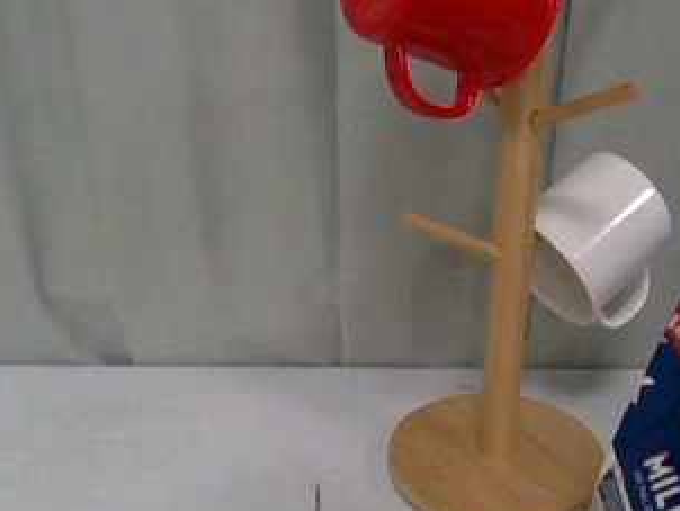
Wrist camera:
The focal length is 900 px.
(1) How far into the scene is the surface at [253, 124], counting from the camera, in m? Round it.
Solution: 0.53 metres
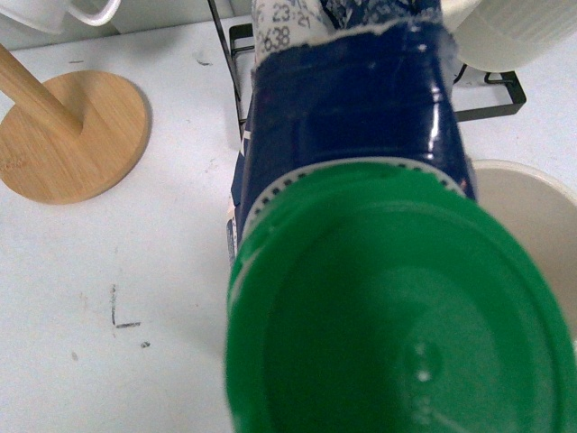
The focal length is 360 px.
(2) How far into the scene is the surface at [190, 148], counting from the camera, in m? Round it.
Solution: 0.30 metres
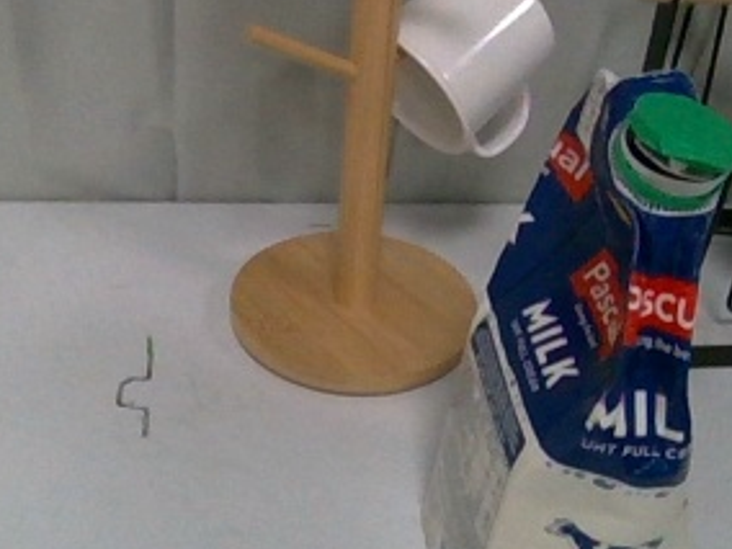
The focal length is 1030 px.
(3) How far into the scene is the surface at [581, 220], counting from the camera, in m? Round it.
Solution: 0.35 metres
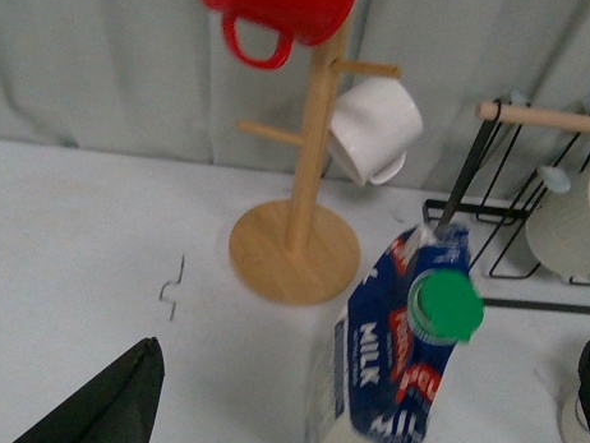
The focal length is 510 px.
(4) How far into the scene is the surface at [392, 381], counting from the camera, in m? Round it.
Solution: 0.27 metres
